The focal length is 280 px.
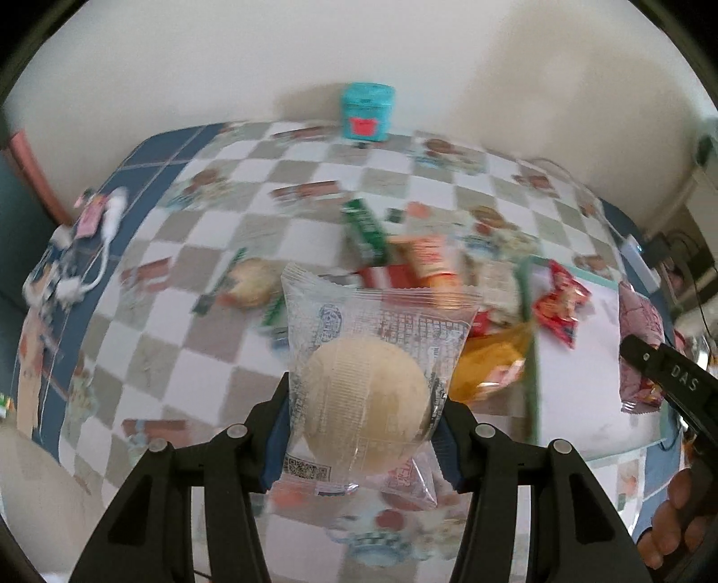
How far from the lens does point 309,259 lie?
287 millimetres

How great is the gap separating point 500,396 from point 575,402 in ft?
0.348

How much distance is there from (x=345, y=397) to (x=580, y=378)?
0.989 ft

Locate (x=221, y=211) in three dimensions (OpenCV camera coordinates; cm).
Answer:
(-18.1, -13.0, 31.8)

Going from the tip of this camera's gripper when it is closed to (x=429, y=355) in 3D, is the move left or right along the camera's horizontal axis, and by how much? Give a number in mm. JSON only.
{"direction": "right", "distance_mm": 26}

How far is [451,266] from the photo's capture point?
291 millimetres

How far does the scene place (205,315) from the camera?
0.832ft

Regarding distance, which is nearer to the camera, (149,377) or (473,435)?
(473,435)

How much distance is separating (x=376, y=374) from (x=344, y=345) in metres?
0.015

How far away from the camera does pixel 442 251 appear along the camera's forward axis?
255 mm

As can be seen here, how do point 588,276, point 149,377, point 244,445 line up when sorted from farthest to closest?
point 588,276, point 149,377, point 244,445

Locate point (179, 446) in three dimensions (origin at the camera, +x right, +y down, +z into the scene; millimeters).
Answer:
(-166, 128, 194)

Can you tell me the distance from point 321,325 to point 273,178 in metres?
0.329

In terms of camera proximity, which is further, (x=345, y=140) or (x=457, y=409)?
(x=345, y=140)

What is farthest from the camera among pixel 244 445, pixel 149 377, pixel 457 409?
pixel 149 377

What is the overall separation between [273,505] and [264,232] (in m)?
0.285

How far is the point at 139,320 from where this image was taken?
0.805ft

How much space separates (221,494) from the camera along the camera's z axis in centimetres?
4.9

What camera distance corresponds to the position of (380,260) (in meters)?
0.266

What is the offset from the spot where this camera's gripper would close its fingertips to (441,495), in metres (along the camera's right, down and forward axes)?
(0.071, 0.125, 0.058)

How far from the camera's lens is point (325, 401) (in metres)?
0.089

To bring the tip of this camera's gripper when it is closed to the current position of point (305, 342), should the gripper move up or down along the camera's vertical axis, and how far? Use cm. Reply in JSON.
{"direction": "up", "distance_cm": 2.2}

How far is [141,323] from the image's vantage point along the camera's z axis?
9.61 inches

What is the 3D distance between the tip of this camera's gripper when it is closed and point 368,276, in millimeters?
133

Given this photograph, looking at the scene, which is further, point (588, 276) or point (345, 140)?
point (345, 140)

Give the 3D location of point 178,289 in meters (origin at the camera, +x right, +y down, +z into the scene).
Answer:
(-0.204, -0.022, 0.265)

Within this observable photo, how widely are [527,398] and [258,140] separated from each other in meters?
0.547
